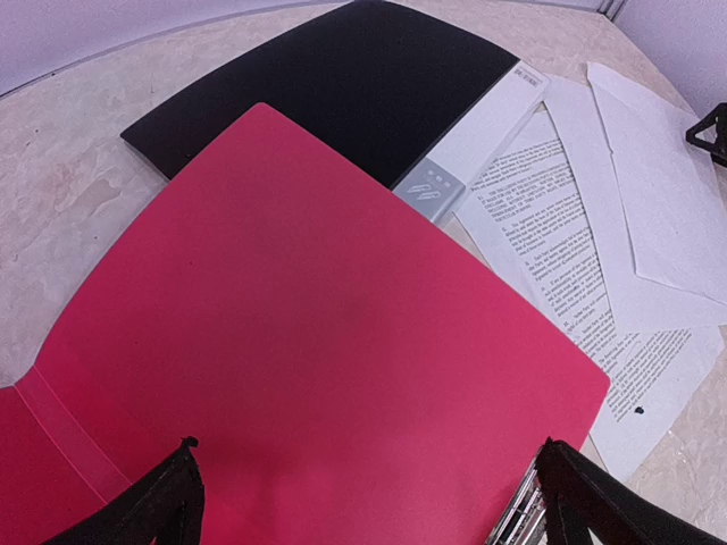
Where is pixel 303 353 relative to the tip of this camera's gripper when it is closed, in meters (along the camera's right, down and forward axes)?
(-0.033, -0.008, 0.114)

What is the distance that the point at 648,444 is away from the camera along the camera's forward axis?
8.92 inches

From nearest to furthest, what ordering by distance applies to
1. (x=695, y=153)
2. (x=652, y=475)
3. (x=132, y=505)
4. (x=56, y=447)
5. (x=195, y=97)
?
(x=132, y=505), (x=56, y=447), (x=652, y=475), (x=195, y=97), (x=695, y=153)

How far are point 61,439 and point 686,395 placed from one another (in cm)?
45.1

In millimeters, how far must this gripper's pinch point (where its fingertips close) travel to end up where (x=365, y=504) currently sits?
118

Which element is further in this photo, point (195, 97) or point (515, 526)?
point (195, 97)

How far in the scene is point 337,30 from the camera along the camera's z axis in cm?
34.2

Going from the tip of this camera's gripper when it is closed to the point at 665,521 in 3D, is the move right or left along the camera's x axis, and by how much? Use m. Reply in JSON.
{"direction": "right", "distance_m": 0.054}

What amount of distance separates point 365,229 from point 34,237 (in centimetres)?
24.3

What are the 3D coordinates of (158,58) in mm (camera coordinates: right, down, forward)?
(-197, -205, 311)

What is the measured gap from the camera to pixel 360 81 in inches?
11.88

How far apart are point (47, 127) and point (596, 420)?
0.50 meters

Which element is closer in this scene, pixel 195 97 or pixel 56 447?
pixel 56 447

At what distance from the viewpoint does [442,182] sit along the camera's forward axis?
0.26 metres

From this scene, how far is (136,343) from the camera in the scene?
0.652ft

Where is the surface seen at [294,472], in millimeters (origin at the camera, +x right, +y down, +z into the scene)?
(-36, 105, 190)

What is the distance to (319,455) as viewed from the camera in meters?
0.19

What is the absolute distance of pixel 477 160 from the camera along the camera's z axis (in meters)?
0.28

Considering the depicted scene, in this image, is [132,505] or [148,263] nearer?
[132,505]

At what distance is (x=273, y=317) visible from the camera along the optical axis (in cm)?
21.1

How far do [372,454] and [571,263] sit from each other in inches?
7.93

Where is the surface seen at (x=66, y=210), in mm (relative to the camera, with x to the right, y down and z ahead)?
(-220, -46, 237)

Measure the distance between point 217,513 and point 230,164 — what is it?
0.669 ft

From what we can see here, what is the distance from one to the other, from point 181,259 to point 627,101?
519 millimetres

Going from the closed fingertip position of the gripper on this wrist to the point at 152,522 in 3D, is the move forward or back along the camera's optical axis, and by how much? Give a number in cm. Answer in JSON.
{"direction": "back", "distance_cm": 2.8}

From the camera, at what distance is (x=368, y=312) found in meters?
0.22

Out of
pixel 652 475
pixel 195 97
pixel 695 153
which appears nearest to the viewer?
pixel 652 475
